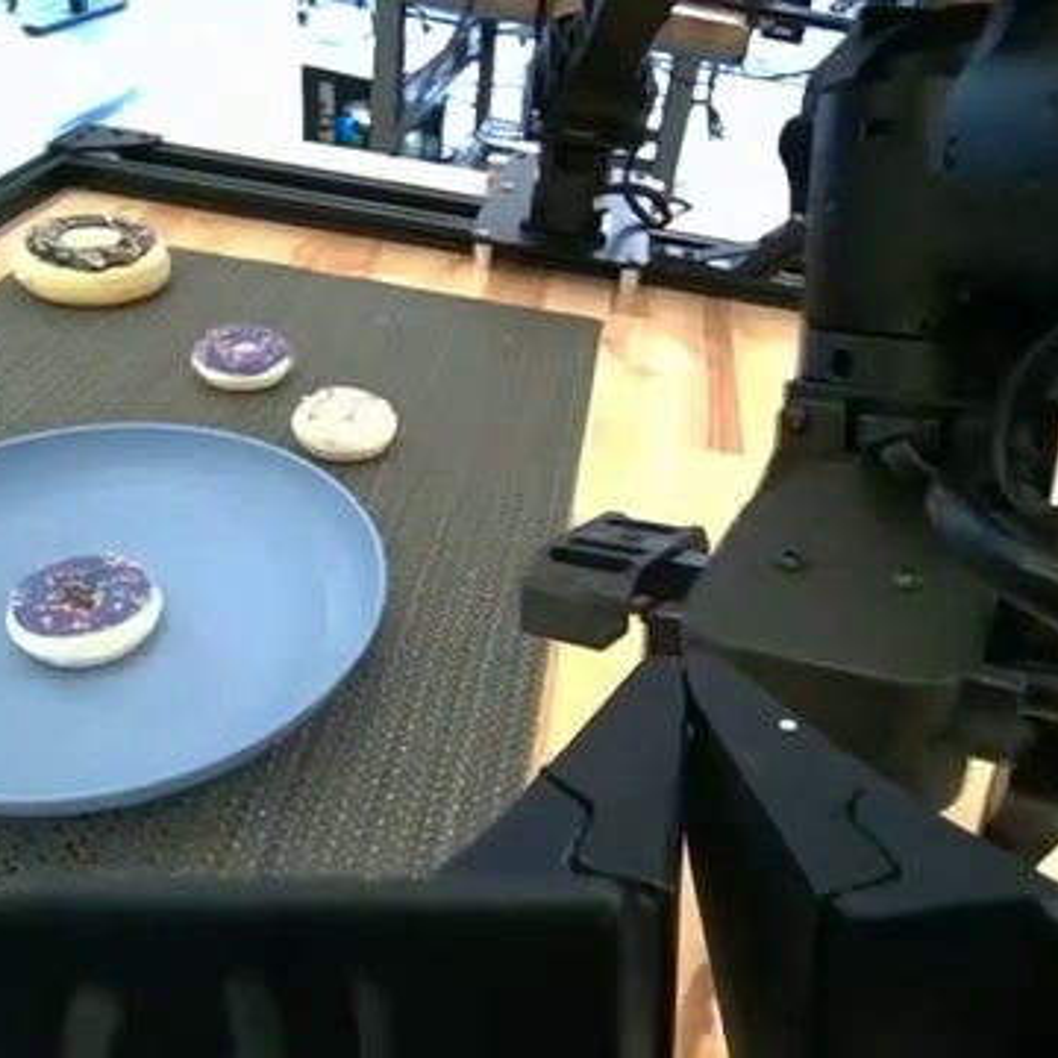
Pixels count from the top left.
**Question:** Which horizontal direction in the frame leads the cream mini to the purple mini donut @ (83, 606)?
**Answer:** Left.

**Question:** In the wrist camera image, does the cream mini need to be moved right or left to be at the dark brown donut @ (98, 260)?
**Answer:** Left.

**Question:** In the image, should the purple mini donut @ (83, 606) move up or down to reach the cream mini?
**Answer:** Up.

